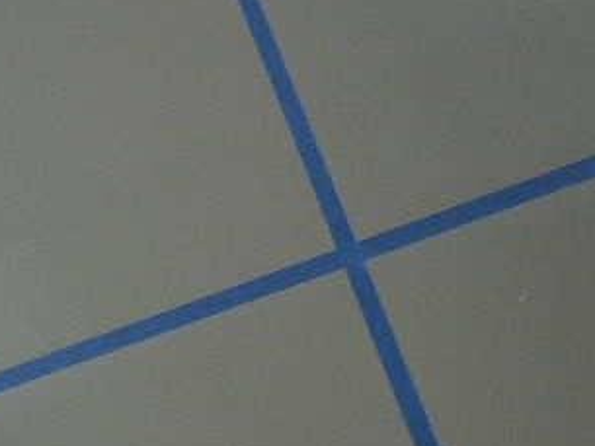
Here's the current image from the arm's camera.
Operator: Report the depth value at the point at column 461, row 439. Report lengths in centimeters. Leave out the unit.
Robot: 38.7
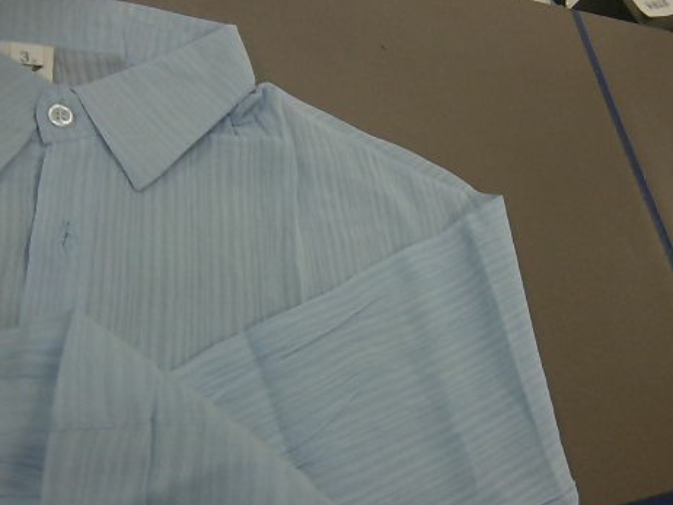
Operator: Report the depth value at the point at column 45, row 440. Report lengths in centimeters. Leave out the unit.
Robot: 27.6
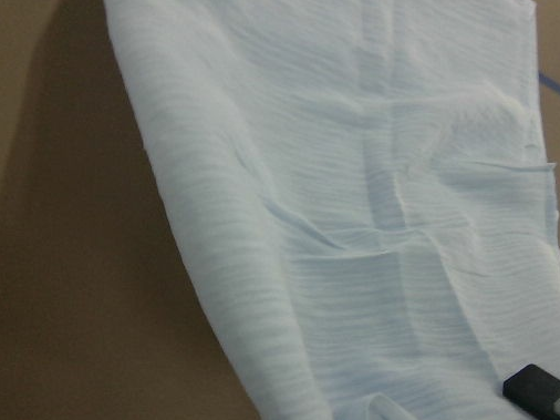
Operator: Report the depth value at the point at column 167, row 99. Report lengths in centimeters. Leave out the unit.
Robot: 21.2
